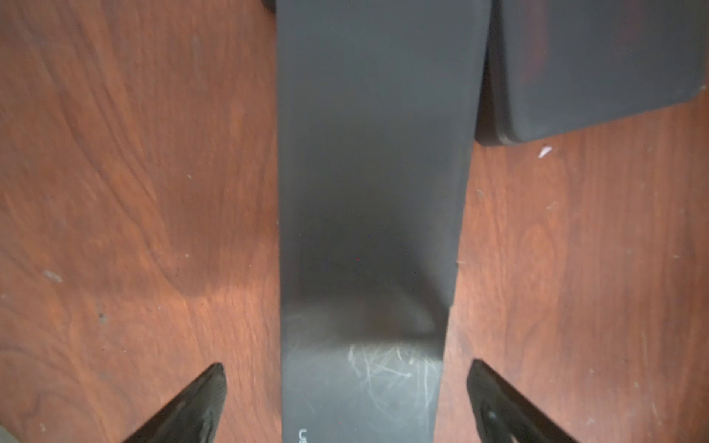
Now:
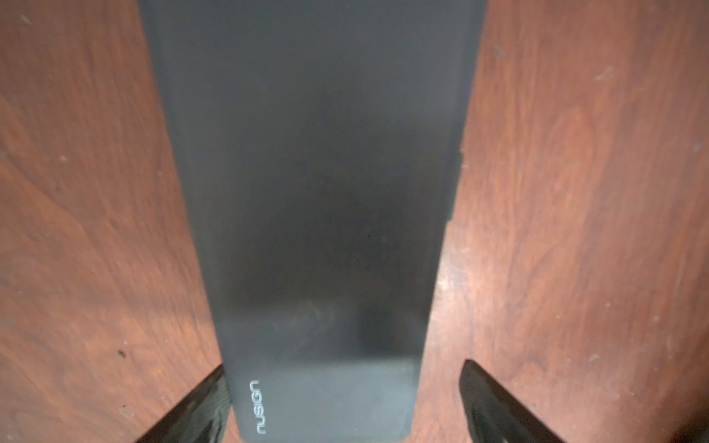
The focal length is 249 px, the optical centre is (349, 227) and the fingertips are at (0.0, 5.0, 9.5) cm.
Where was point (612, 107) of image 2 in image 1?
[562, 225]
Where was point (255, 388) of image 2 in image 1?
[303, 436]
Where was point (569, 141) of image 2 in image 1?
[536, 246]
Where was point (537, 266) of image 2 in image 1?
[527, 337]
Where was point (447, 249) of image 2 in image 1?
[453, 322]
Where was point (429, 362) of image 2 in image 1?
[444, 422]
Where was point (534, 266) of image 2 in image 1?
[524, 337]
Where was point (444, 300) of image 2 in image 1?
[455, 364]
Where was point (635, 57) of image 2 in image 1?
[570, 195]
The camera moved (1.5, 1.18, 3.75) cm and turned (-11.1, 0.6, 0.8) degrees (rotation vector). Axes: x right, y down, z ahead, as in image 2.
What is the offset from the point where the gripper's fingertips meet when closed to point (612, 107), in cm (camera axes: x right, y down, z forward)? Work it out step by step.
In image 1: (562, 225)
Lens distortion: small, but non-square pixels can throw off triangulation
Estimated depth ~ 8.5 cm
Right of the camera ~ 9.0 cm
Down from the camera ~ -3.9 cm
From the fingertips = (right, down, depth) - fingertips = (9.0, -3.9, 8.5) - (0.0, 5.0, 9.5) = (9.0, -8.9, -1.0) cm
Would the fingertips close on that exact spot? no
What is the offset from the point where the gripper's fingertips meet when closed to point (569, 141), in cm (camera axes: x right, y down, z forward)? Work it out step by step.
In image 1: (536, 246)
Lens distortion: small, but non-square pixels can throw off triangulation
Estimated depth ~ 8.9 cm
Right of the camera ~ 7.9 cm
Down from the camera ~ -2.9 cm
From the fingertips = (right, down, depth) - fingertips = (7.9, -2.9, 8.9) - (0.0, 5.0, 9.5) = (7.9, -7.9, -0.6) cm
Would the fingertips close on that exact spot? no
